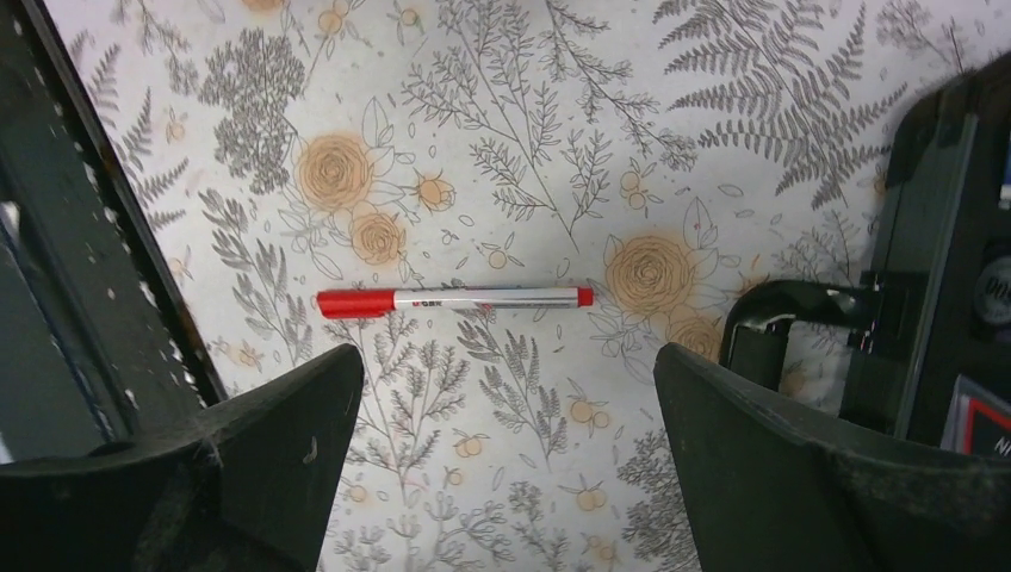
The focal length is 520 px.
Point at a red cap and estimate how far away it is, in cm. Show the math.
Location: (346, 304)
Edges: (317, 304), (394, 304)
Apparent size = 394 - 317 = 77 px
Actual size ~ 4.0 cm
Distance = focal length * actual size / apparent size = 520 * 4.0 / 77 = 27.0 cm
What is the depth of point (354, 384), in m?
0.143
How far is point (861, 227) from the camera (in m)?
0.249
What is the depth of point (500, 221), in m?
0.265
